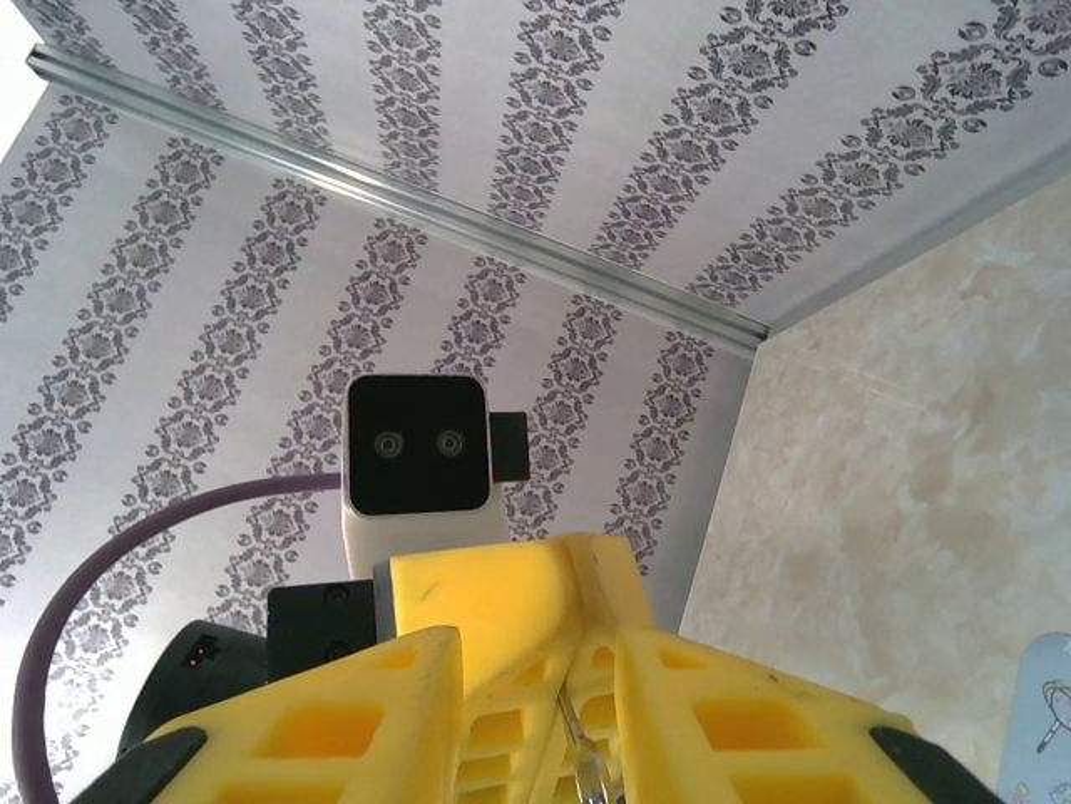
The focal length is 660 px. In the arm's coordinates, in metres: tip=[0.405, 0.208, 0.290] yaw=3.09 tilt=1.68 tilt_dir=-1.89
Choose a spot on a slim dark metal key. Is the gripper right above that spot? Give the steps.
Slim dark metal key: at (578, 746)
Going straight down, the gripper lands: right of the picture
Error right in the picture ~ -0.025 m
Error up in the picture ~ 0.021 m
Picture right, in the arm's axes = (cos(yaw), sin(yaw)) = (cos(3.09), sin(3.09)) = (-0.999, 0.052)
Picture up, in the arm's axes = (-sin(yaw), cos(yaw)) = (-0.052, -0.999)
Move = error right * picture right + error up * picture up = -0.025 * (-0.999, 0.052) + 0.021 * (-0.052, -0.999) = (0.024, -0.022) m
New position = tip + move = (0.405, 0.208) + (0.024, -0.022) = (0.429, 0.186) m
Distance to move = sqrt(0.024**2 + (-0.022)**2) = 0.033 m
Lined up (within 0.02 m)? 0.033 >= 0.02, so no
